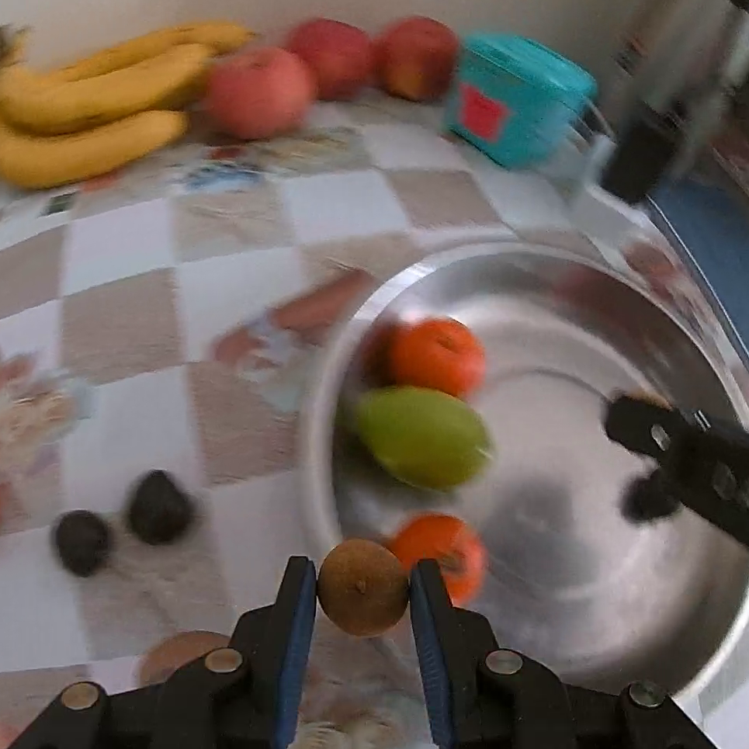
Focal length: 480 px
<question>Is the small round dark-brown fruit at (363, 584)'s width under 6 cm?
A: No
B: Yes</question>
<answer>B: Yes</answer>
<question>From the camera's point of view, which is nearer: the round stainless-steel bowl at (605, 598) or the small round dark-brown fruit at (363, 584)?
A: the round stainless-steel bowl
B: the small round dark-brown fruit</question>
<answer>B: the small round dark-brown fruit</answer>
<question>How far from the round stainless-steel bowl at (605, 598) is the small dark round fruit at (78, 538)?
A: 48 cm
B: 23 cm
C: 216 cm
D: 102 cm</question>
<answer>B: 23 cm</answer>
